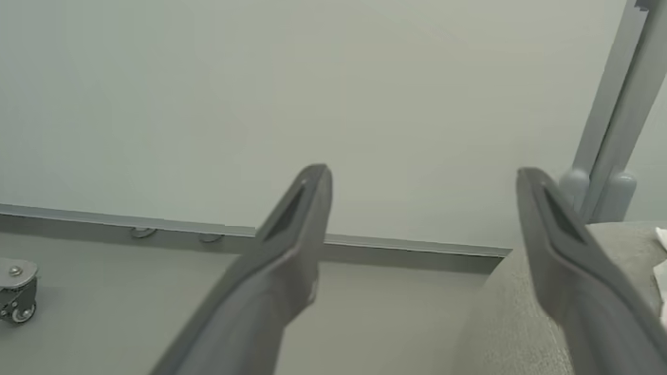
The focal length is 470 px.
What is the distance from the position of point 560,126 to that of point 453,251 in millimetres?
259

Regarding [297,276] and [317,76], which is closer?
[297,276]

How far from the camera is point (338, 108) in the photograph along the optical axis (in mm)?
609

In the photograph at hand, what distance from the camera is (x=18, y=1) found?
1.925 feet

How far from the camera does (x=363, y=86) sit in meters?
0.586

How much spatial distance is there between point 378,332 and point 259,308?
64.1 centimetres

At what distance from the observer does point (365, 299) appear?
734 mm

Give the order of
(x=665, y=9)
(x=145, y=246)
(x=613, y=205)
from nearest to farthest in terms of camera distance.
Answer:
(x=665, y=9) → (x=613, y=205) → (x=145, y=246)

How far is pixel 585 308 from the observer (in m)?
0.071

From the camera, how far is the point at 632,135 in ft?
1.858

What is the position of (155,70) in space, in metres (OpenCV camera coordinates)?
(-0.224, -0.149, 0.616)

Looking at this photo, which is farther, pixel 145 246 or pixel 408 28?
pixel 145 246

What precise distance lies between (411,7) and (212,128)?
313 mm

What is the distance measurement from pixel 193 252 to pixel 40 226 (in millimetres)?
275

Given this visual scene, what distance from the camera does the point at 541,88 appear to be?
55.1cm

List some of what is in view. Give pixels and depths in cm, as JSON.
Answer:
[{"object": "seat", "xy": [511, 361], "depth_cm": 32.1}]

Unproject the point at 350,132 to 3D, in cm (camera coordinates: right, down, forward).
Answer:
(2.4, -7.4, 62.7)

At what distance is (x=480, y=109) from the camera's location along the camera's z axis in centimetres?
58.0
